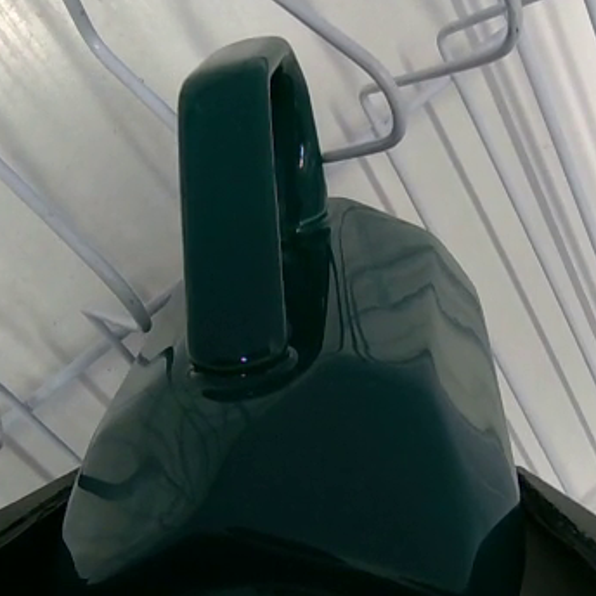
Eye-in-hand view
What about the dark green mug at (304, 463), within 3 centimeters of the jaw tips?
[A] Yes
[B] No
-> [B] No
